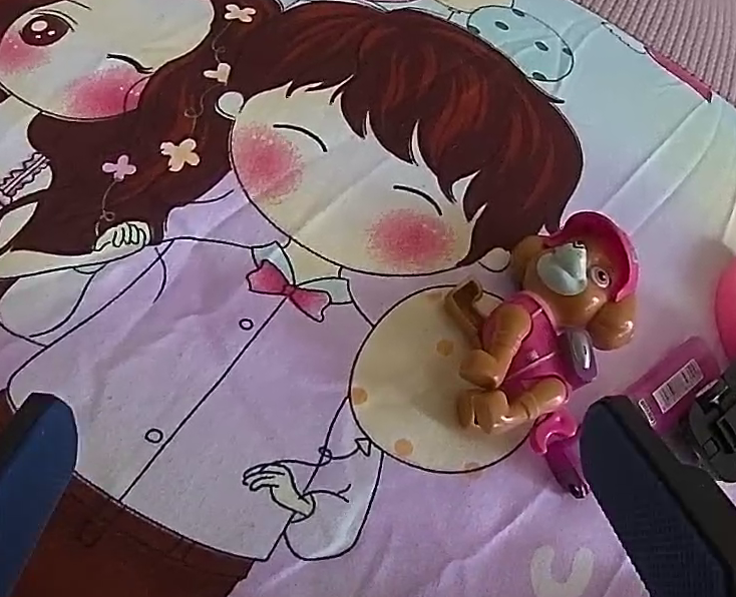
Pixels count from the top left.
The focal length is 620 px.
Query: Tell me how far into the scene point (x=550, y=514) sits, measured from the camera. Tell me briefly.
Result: Maybe 0.170 meters.
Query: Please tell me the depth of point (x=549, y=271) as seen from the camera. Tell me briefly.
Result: 0.179 meters, roughly.
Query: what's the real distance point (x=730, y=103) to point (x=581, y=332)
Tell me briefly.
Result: They're about 0.270 meters apart.
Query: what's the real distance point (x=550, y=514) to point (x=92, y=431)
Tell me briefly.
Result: Roughly 0.130 meters.
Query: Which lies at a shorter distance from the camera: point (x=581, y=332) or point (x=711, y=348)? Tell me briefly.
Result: It's point (x=581, y=332).
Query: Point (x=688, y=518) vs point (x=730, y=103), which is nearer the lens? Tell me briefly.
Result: The nearer one is point (x=688, y=518).
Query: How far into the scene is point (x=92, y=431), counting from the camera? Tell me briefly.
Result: Depth: 0.147 meters.
